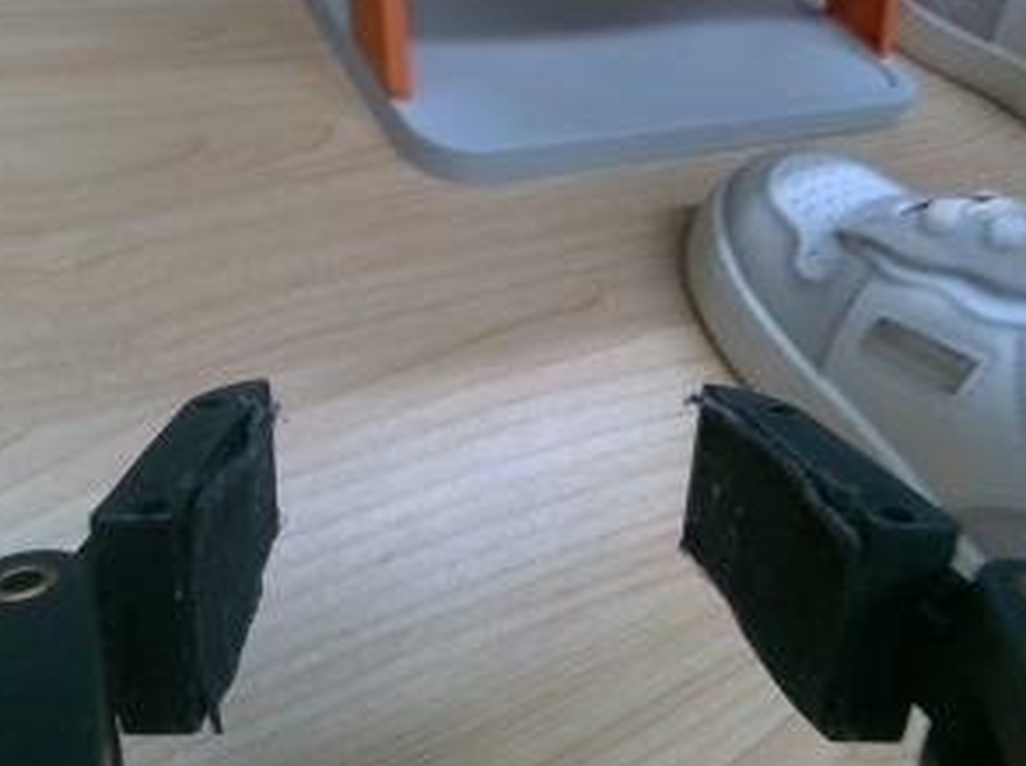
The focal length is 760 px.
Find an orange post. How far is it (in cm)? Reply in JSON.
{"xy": [870, 26], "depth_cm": 33.3}
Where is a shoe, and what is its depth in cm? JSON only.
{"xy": [936, 316], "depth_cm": 16.9}
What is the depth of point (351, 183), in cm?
23.8
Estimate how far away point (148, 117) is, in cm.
23.9
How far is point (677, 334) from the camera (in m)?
0.22
